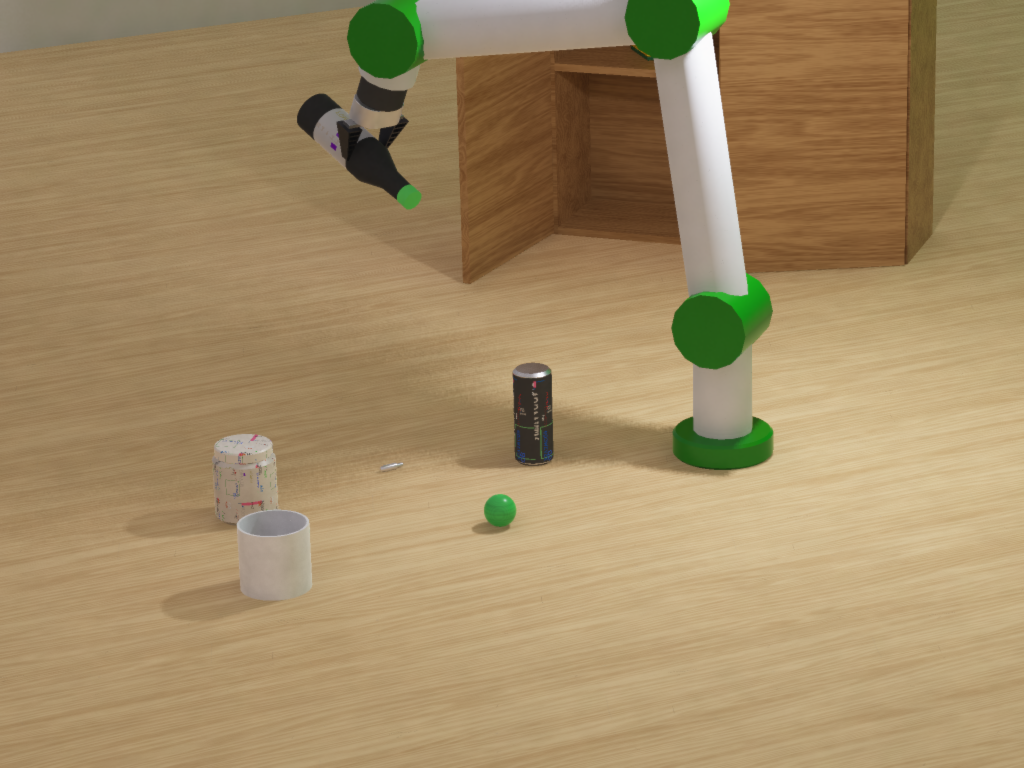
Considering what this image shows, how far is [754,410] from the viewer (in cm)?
472.3

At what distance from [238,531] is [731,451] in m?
0.741

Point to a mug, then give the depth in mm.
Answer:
(274,555), 4108 mm

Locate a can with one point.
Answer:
[533, 414]

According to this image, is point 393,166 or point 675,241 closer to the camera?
point 393,166

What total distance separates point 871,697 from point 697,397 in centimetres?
79.4

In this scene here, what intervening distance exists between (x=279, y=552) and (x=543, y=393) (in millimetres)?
552

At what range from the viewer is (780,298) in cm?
519.2

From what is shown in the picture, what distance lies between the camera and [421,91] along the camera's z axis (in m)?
6.439

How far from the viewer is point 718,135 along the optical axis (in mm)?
4402

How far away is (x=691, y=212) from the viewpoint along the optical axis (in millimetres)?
4425

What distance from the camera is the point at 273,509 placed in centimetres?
437.1

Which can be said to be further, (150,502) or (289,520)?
(150,502)

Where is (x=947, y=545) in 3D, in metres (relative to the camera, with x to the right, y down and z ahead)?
(0.556, 0.206, 4.240)

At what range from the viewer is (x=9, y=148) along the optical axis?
6127mm

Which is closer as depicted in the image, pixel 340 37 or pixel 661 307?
pixel 661 307

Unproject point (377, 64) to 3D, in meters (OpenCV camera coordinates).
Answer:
(-0.182, -0.432, 4.495)

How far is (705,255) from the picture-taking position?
14.561 feet

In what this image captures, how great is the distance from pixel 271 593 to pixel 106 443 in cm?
62.8
